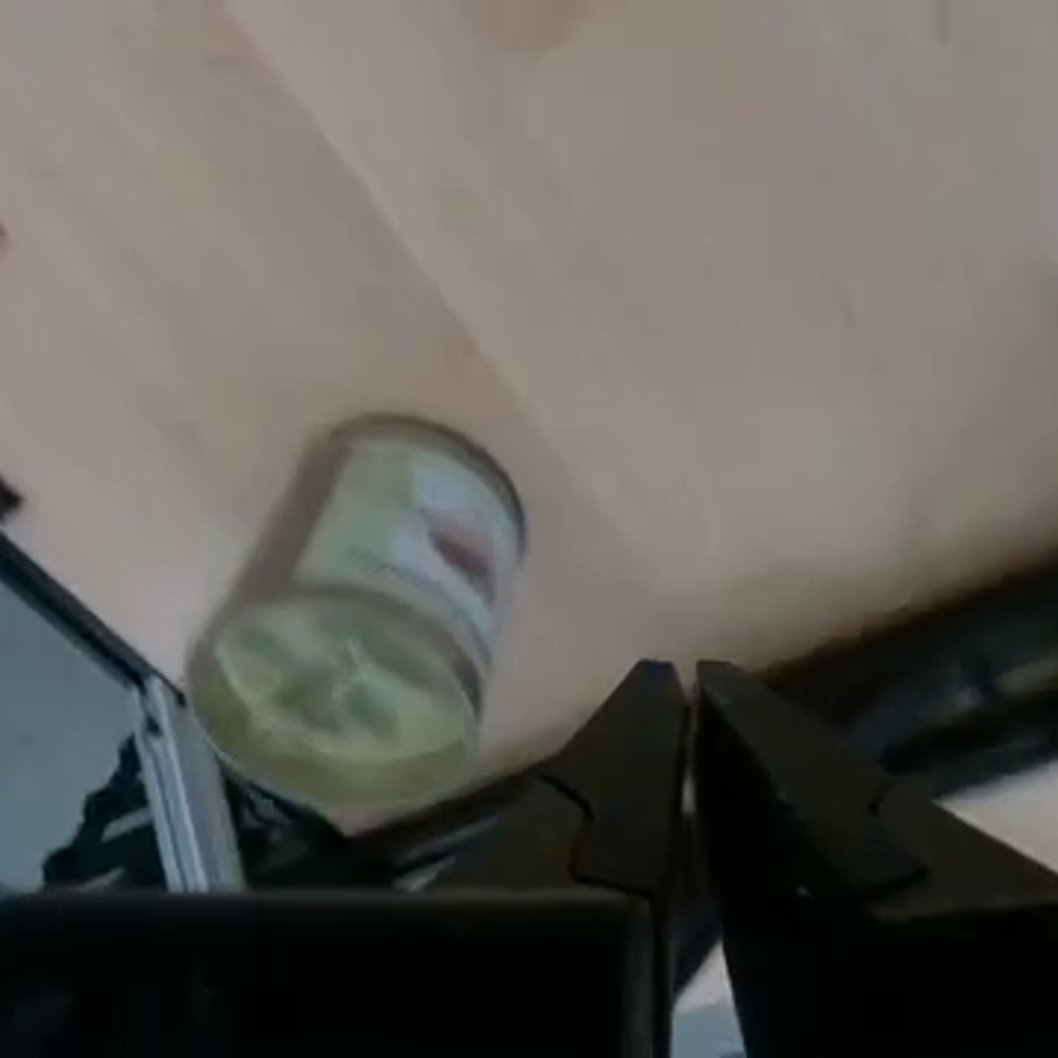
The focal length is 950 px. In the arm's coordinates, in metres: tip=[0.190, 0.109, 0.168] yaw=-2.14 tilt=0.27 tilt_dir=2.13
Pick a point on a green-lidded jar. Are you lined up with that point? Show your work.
Green-lidded jar: pixel (339, 662)
Where the gripper would land: (702, 229)
Gap right in the image: about -0.083 m
Gap up in the image: about -0.082 m
Image right, in the arm's axes = (cos(yaw), sin(yaw)) = (cos(-2.14), sin(-2.14)) = (-0.539, -0.842)
Image up, in the arm's axes = (-sin(yaw), cos(yaw)) = (0.842, -0.539)
Move = gap right * image right + gap up * image up = -0.083 * (-0.539, -0.842) + (-0.082) * (0.842, -0.539) = (-0.024, 0.114) m
Target = tip + move = (0.190, 0.109) + (-0.024, 0.114) = (0.166, 0.223) m
Distance to move = sqrt((-0.024)^2 + 0.114^2) = 0.116 m
Lined up (within 0.02 m)? 0.116 >= 0.02, so no
